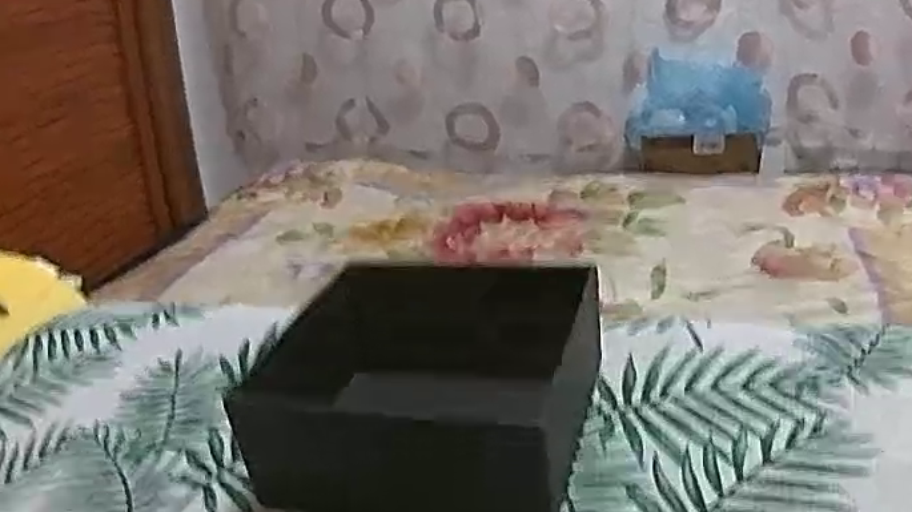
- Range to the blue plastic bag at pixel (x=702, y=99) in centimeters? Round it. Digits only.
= 204
